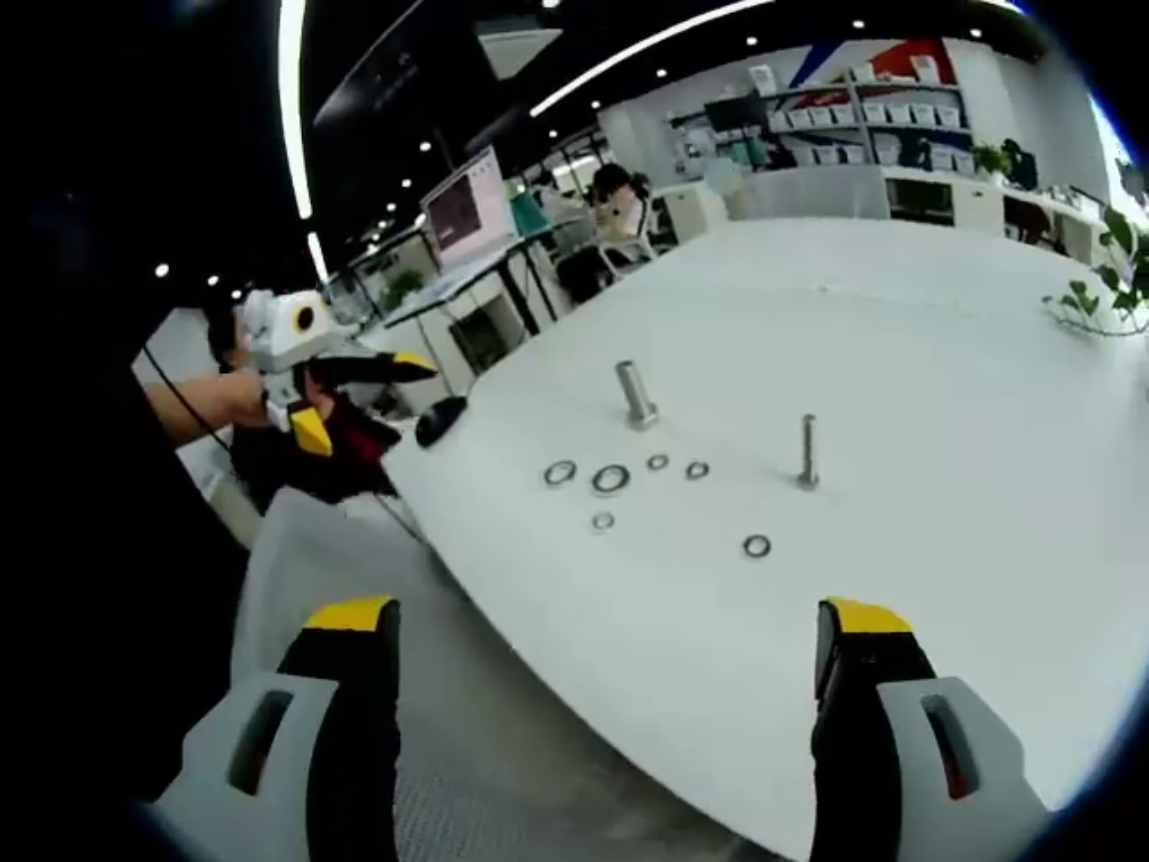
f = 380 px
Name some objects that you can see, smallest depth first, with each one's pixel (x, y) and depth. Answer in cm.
- silver metal bolt: [808, 478]; 23.9 cm
- silver metal bolt: [643, 413]; 36.4 cm
- black computer mouse: [444, 413]; 54.4 cm
- computer monitor: [469, 216]; 79.1 cm

